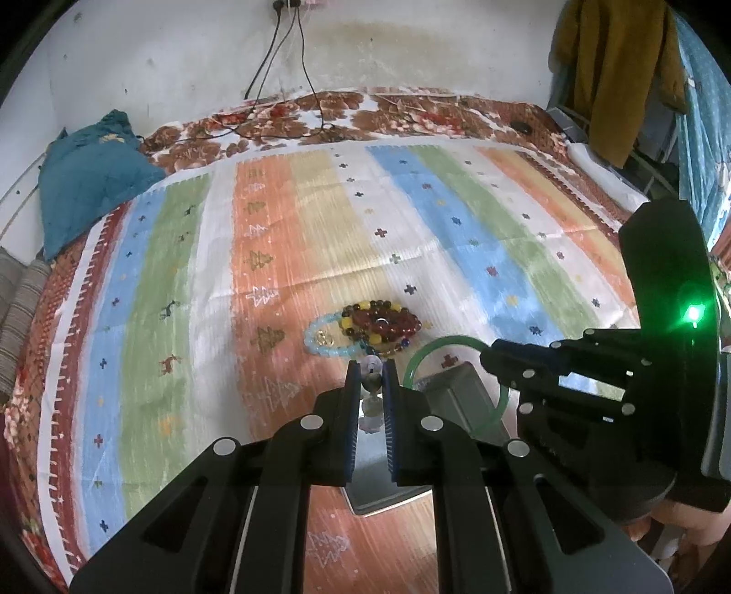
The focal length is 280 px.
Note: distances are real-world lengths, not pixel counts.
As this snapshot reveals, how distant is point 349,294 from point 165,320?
0.26m

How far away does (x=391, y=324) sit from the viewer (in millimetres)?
327

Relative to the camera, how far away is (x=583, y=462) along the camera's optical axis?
0.216 feet

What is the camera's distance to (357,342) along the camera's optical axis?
31.4 centimetres

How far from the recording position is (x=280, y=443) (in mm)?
68

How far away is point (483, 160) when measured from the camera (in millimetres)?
652

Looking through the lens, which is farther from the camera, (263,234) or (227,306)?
(263,234)

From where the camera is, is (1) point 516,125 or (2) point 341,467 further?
(1) point 516,125

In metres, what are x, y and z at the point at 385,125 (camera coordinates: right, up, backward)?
(0.044, 0.517, -0.711)

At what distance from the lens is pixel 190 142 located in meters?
0.60

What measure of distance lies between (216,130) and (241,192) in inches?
15.53

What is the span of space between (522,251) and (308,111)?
728 millimetres

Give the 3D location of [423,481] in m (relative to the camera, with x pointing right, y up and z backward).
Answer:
(0.015, -0.050, -0.065)

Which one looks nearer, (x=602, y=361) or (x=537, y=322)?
(x=602, y=361)

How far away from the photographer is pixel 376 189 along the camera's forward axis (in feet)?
1.65

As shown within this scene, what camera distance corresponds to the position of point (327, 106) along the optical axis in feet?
2.36

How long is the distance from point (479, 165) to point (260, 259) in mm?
588
